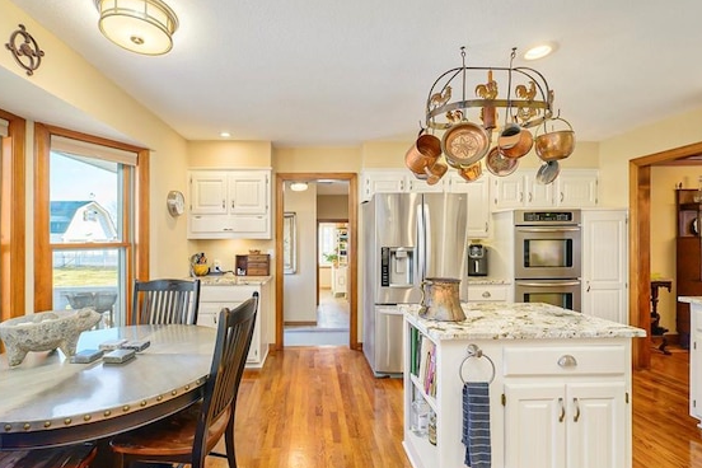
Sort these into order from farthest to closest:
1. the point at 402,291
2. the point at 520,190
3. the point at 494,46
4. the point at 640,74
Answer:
1. the point at 520,190
2. the point at 402,291
3. the point at 640,74
4. the point at 494,46

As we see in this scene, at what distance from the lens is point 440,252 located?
3.63 metres

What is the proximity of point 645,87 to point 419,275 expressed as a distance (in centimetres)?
225

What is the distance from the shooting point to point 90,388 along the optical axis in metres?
1.34

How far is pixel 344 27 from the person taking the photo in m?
1.98

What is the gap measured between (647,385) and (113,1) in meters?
4.89

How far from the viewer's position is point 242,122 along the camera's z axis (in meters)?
3.50

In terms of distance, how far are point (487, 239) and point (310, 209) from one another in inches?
116

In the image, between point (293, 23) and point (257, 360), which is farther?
point (257, 360)

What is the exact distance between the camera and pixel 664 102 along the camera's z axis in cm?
322

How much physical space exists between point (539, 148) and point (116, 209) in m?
3.23

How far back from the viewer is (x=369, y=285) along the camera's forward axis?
3850 mm

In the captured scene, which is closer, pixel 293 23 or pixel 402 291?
pixel 293 23

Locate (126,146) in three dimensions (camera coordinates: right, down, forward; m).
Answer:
(-1.92, -0.74, 3.05)

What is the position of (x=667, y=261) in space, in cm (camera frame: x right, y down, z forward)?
(400, 36, 490)

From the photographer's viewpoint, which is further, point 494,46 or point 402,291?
point 402,291

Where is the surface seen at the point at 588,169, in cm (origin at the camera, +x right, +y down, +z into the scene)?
(270, -72, 439)

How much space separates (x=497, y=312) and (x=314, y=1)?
192 centimetres

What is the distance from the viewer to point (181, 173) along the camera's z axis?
390cm

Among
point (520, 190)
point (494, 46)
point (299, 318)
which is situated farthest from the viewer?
point (299, 318)

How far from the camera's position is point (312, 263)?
6.08 meters

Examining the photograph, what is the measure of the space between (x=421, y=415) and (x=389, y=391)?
3.37 ft

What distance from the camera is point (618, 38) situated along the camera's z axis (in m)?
2.20
